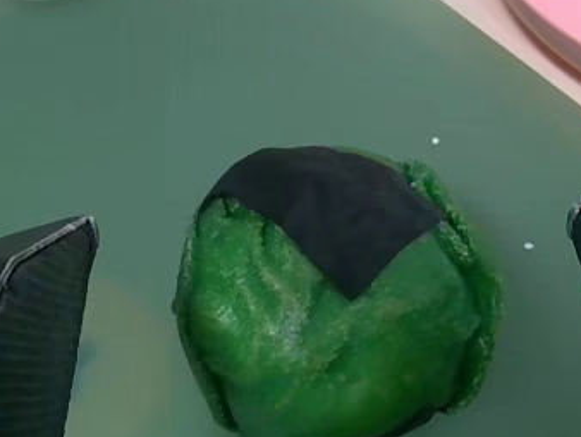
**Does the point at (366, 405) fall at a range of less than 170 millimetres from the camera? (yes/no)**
Yes

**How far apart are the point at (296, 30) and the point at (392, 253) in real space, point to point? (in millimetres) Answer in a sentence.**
A straight line from the point at (296, 30) to the point at (392, 253) would be 129 millimetres long.

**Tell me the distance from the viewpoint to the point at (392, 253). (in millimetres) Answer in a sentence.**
The point at (392, 253) appears at a camera distance of 114 millimetres.

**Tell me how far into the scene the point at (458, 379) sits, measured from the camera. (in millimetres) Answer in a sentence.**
Judging by eye, the point at (458, 379) is 121 millimetres from the camera.

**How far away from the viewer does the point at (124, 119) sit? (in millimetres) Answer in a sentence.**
In this image, the depth of the point at (124, 119) is roughly 202 millimetres.

